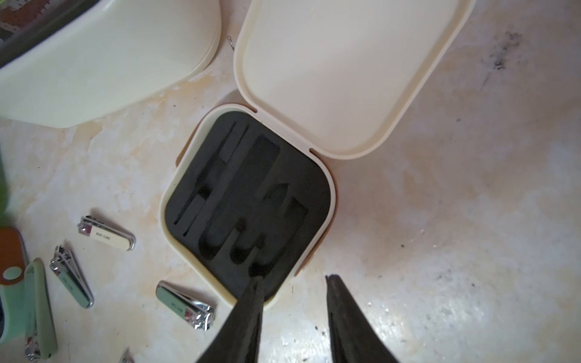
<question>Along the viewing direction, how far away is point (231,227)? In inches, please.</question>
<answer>The depth is 5.8 in.</answer>
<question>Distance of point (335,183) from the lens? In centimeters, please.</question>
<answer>It's 13.7 cm away.</answer>
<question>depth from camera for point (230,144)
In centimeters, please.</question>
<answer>I'd estimate 14.9 cm.</answer>
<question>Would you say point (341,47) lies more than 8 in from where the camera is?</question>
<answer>No.</answer>
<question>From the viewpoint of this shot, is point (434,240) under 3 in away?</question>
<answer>No.</answer>
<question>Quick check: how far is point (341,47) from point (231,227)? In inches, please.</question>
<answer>About 5.5 in.</answer>
